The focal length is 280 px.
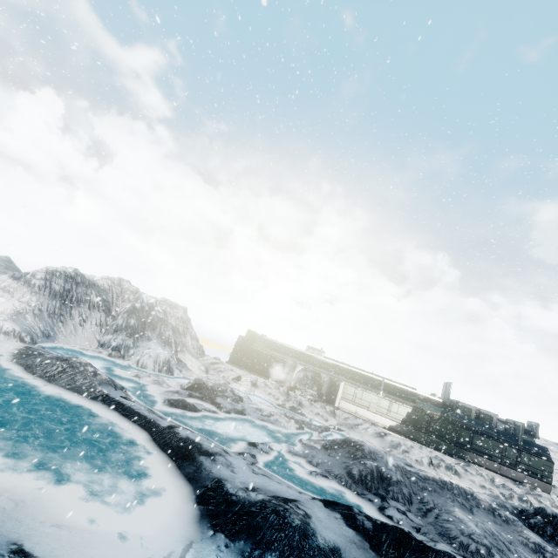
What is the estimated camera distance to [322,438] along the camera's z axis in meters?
19.2

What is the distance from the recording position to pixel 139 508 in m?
7.16

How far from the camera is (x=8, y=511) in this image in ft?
18.2

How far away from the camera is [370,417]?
28.8 meters

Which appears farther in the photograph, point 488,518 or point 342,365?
point 342,365

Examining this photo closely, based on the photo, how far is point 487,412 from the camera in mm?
27672

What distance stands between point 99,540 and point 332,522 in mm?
6262

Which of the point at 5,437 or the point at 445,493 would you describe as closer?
the point at 5,437

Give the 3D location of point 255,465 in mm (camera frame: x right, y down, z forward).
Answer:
(-969, 7527, 11281)

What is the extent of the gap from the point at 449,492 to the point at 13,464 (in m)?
17.3

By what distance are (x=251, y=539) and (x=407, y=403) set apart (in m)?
26.8

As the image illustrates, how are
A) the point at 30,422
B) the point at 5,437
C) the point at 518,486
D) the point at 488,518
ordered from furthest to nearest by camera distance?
the point at 518,486 → the point at 488,518 → the point at 30,422 → the point at 5,437

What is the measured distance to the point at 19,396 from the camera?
1074 cm

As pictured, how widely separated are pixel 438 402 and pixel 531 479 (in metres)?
8.49

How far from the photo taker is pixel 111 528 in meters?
6.20

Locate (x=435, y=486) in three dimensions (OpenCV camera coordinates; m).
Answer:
(7.66, 10.18, 13.66)

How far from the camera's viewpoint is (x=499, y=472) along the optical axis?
24547 millimetres

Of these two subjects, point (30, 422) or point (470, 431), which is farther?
point (470, 431)

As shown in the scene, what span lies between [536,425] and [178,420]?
1711 inches

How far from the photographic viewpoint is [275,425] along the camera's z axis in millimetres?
18500

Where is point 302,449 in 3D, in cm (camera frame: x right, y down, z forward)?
(130, 960, 1571)

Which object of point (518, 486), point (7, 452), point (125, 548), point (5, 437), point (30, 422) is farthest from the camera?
point (518, 486)

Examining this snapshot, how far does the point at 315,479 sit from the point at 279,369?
20.9 m
